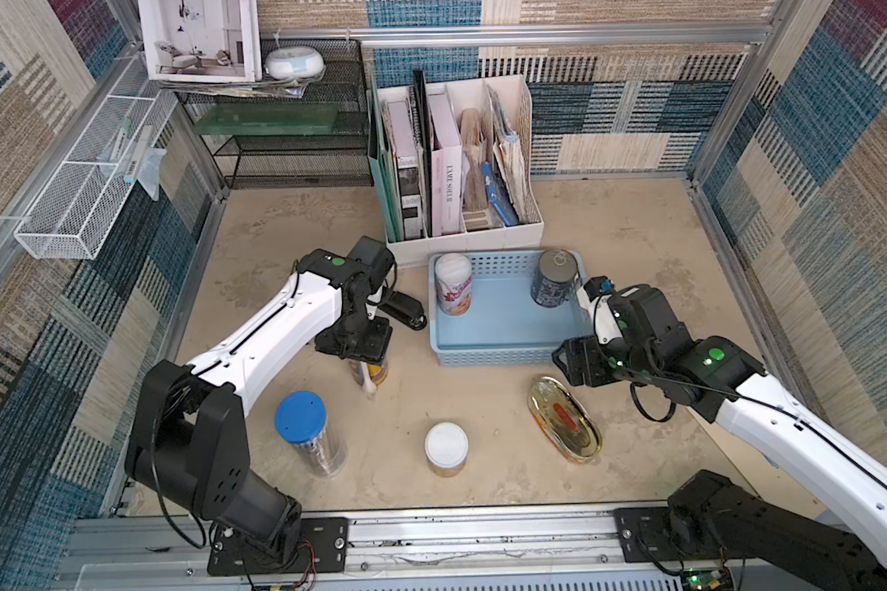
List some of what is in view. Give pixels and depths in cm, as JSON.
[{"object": "small orange can white lid", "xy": [446, 444], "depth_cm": 77.8}, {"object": "green folder", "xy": [380, 164], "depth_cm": 84.3}, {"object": "pink book", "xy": [446, 211], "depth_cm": 104.7}, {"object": "white wire basket", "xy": [74, 215], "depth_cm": 71.7}, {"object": "black wire shelf rack", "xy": [305, 125], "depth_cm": 95.7}, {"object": "green cutting mat", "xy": [298, 119], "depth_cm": 103.1}]
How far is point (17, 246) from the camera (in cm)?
64.0
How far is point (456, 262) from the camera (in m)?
0.933
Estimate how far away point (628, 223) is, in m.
1.149
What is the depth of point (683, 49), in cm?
101.2
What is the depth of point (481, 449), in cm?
84.1
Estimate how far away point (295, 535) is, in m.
0.673
